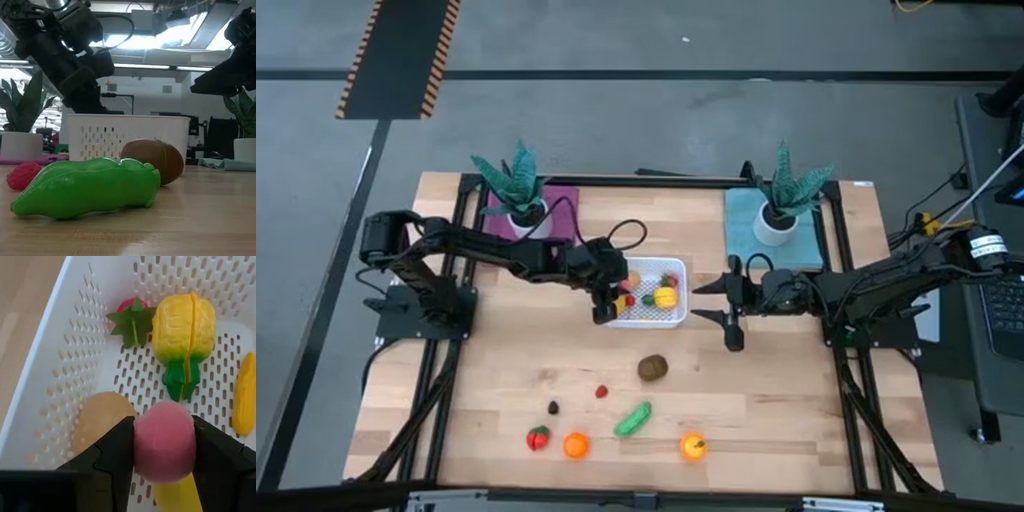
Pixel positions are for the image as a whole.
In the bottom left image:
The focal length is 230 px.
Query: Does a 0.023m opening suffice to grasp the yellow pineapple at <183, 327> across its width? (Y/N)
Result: N.
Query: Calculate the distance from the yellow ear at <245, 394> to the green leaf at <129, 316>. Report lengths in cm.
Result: 10.7
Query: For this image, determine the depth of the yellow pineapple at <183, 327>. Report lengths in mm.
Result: 158
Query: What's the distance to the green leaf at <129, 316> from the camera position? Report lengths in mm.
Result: 178
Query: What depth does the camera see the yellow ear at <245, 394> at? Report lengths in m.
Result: 0.172
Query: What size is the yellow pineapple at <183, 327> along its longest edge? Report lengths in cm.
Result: 7.5
